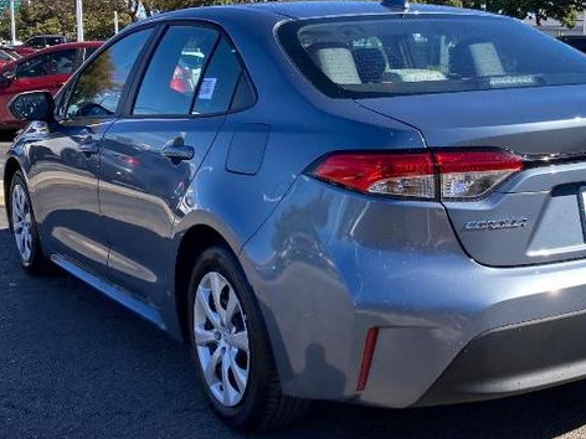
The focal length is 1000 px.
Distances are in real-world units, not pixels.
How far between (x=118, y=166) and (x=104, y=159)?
0.19m

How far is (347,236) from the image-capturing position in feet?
10.1

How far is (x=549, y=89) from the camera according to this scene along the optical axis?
11.5 ft

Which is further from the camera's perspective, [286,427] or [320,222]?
[286,427]

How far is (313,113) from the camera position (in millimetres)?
3372

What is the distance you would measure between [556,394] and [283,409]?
1.23 metres

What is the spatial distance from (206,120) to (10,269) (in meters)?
3.19

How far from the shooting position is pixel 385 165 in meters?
3.05

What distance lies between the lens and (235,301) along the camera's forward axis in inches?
144

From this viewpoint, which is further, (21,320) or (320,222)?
(21,320)

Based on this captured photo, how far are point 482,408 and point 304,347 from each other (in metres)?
1.09

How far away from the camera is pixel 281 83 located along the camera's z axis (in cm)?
361

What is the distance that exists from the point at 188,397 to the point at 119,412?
11.4 inches

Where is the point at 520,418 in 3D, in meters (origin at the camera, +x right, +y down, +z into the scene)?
(0.89, 0.78, 3.88)

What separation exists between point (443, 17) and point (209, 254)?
150cm

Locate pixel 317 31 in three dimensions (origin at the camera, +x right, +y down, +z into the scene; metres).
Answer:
(0.10, -0.74, 3.93)

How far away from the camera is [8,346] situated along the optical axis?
5069mm

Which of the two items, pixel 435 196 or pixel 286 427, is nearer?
pixel 435 196

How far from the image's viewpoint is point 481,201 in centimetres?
304

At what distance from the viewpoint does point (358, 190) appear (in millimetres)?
3087

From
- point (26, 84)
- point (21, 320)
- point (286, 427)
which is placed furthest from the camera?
point (26, 84)

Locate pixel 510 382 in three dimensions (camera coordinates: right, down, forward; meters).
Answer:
(0.68, 0.51, 3.10)

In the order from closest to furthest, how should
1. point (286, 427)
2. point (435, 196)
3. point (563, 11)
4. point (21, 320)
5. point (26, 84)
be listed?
point (435, 196), point (286, 427), point (21, 320), point (26, 84), point (563, 11)
